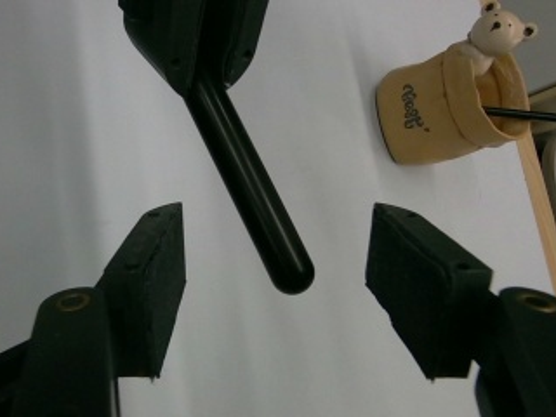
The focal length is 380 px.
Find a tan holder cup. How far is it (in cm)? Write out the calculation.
Location: (433, 98)
Edge pixels: (438, 54), (466, 153)
Apparent size = sqrt((466 - 438)^2 + (153 - 54)^2) = 103 px
Physical size ≈ 7.2 cm
Distance = focal length * physical size / apparent size = 380 * 7.2 / 103 = 26.6 cm
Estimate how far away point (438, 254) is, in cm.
7.2
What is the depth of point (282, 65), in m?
0.27
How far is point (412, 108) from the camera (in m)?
0.27
